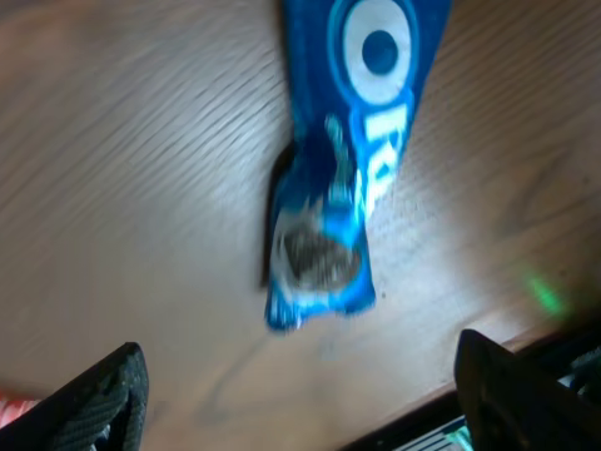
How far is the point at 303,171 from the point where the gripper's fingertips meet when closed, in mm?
87

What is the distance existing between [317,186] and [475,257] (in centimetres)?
14.2

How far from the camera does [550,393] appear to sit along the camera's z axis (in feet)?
0.222

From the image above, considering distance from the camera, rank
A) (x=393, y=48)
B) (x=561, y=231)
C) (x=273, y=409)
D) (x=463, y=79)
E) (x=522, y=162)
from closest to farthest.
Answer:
(x=393, y=48)
(x=463, y=79)
(x=522, y=162)
(x=561, y=231)
(x=273, y=409)

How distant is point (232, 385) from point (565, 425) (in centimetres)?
24.0

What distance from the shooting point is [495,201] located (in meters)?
0.221

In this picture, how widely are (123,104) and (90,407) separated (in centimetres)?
10.7

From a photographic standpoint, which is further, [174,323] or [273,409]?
[273,409]

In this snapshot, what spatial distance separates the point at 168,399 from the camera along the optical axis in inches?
10.39

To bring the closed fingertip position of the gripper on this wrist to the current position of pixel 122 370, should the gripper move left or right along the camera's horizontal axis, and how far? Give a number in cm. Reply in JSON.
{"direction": "left", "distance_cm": 3.5}

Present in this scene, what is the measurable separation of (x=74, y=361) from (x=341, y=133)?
0.194 metres

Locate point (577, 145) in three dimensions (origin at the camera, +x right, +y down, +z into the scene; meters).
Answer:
(0.143, -0.041, 0.211)

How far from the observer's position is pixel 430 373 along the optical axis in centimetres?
33.0

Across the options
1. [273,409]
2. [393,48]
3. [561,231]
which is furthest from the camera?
[273,409]

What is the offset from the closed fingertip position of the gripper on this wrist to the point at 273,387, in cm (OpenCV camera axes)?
(-1.7, 8.0, 19.2)

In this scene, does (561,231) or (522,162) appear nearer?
(522,162)

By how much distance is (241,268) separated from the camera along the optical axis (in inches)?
8.13

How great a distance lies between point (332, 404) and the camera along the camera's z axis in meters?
0.322

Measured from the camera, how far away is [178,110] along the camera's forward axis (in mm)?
149

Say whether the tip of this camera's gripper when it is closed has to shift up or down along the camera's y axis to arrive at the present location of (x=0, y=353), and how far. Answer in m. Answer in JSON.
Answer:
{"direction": "down", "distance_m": 0.031}

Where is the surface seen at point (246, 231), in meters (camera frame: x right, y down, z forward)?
(-0.026, 0.003, 0.192)

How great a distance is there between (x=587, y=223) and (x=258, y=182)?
21.3cm

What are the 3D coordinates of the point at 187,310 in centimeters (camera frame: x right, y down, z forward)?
(-6.1, 4.5, 21.6)

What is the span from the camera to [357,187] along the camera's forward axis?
0.456ft

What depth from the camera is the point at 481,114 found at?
0.602 feet

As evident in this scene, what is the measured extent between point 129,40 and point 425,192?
0.479 ft

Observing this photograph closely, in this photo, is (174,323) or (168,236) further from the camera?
(174,323)
